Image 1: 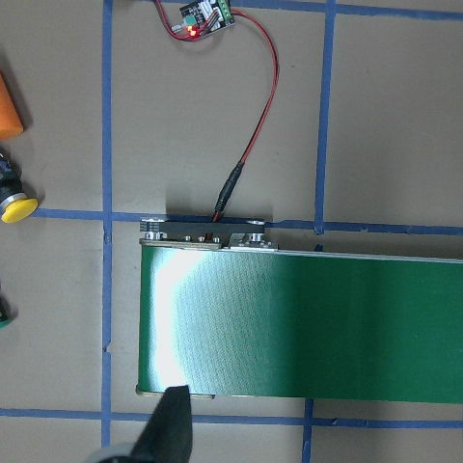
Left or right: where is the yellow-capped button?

Left

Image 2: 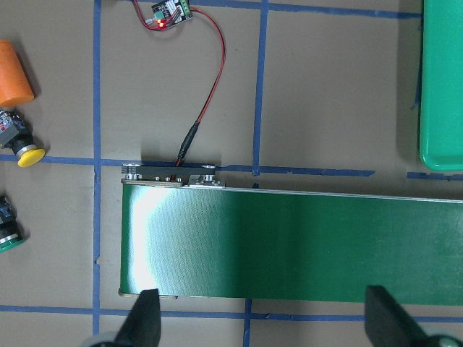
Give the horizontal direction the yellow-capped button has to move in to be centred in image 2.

Right

